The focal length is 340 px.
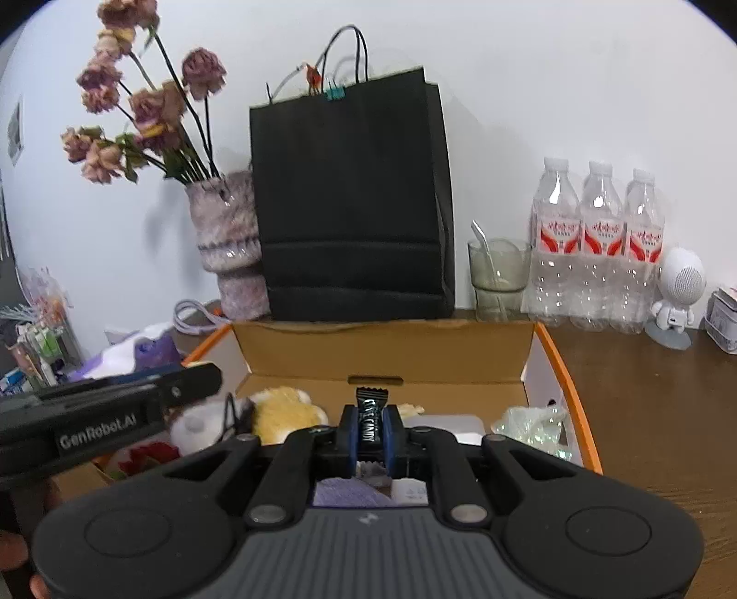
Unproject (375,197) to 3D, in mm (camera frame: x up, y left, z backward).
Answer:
(155, -7, -374)

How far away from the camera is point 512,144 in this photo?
14.86 inches

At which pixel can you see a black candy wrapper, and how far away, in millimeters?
[371, 415], 132 millimeters

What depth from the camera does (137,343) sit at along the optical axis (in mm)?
317

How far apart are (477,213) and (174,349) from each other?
44.6 centimetres

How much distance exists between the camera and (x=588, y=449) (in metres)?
0.160

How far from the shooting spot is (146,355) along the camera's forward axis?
0.334 metres

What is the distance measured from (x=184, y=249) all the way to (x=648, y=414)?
865 mm

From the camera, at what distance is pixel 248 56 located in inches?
16.29

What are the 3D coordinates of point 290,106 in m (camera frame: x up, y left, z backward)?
(0.290, 0.101, -0.362)

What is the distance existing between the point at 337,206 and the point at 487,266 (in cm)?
20.0

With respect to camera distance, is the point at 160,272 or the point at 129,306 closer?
the point at 160,272

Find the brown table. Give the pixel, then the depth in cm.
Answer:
(645, 396), 27.5 cm

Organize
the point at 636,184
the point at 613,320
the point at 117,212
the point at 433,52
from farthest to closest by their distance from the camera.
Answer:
the point at 117,212 > the point at 613,320 > the point at 433,52 > the point at 636,184

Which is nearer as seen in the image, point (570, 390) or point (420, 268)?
point (570, 390)

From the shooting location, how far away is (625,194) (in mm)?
339

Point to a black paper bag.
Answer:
(350, 203)

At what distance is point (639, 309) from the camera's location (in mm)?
375

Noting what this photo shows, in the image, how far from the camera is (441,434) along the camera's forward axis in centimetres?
9.5

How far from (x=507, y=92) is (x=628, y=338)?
370mm
